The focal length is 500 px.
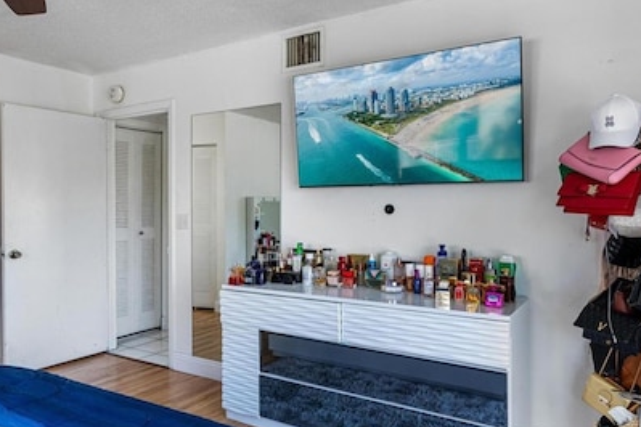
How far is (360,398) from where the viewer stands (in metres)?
2.46

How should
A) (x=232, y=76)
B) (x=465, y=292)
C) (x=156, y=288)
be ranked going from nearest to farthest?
(x=465, y=292)
(x=232, y=76)
(x=156, y=288)

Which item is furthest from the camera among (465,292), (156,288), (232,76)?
(156,288)

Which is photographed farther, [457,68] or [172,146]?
[172,146]

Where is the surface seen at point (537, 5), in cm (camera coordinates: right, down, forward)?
(105, -101, 247)

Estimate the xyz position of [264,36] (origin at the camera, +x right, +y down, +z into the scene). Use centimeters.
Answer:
(-38, -118, 331)

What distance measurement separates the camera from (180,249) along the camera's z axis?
374cm

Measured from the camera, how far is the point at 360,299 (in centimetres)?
247

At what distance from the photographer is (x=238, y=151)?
12.2 feet

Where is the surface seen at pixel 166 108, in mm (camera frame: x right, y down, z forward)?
(-1202, -817, 3832)

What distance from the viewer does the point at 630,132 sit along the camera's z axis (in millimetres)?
1824

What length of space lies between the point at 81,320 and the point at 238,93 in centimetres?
225

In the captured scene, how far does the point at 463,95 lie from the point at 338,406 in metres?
1.67

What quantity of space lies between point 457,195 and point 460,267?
39 centimetres

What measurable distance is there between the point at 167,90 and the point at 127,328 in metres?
2.16

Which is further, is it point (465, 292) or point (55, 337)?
point (55, 337)

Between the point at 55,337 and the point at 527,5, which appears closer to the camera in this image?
the point at 527,5

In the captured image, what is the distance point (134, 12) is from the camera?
114 inches

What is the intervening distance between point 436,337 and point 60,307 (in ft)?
9.85

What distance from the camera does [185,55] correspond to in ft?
12.2

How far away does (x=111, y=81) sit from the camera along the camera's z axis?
414cm

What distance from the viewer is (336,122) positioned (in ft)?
9.43

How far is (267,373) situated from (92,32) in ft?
7.99
